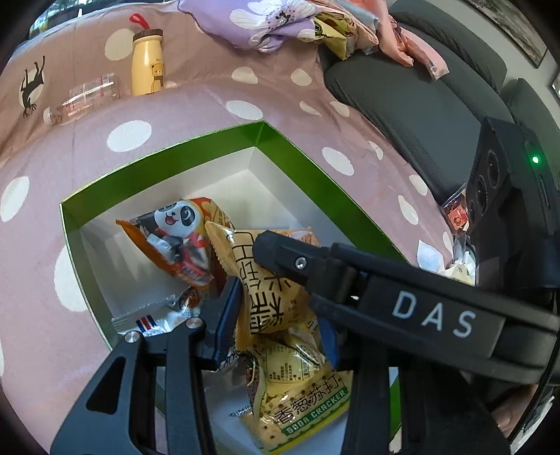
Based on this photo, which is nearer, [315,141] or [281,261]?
[281,261]

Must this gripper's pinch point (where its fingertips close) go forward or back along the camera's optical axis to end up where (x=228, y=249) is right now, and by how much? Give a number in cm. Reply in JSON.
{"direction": "back", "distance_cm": 2.0}

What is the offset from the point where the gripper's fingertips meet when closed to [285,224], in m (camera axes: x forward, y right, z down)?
(0.102, 0.005, -0.040)

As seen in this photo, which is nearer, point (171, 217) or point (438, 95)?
point (171, 217)

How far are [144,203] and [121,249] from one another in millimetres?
47

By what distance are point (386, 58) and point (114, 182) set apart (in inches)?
30.56

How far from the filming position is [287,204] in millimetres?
238

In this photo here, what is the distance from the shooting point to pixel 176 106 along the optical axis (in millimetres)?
279

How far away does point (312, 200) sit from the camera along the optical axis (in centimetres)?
21.0

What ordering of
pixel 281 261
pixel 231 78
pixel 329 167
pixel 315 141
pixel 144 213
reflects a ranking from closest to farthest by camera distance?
pixel 281 261, pixel 144 213, pixel 329 167, pixel 315 141, pixel 231 78

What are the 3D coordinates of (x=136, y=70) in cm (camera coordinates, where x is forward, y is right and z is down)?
(24.4, -26.5, -29.1)

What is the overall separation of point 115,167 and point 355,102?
25.22 inches

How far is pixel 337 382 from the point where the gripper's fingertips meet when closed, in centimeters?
9.8

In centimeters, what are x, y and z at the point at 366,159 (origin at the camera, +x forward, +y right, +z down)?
(41.8, 18.3, -15.0)

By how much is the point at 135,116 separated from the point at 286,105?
0.308 meters

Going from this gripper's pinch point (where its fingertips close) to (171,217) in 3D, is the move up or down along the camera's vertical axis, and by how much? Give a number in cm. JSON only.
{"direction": "up", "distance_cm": 4.2}

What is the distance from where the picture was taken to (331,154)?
363mm

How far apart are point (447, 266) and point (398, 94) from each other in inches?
19.77

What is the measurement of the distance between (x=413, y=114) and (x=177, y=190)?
25.32 inches

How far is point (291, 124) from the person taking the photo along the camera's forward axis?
1.206 ft

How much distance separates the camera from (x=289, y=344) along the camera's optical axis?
0.122 meters

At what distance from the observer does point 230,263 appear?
0.108 meters

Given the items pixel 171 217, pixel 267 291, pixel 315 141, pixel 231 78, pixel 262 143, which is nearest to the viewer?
pixel 267 291

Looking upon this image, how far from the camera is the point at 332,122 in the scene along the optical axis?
17.91 inches

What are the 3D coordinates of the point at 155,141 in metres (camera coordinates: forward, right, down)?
(0.227, -0.163, -0.113)

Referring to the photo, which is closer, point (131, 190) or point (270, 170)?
point (131, 190)

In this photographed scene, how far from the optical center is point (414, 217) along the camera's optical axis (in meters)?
0.382
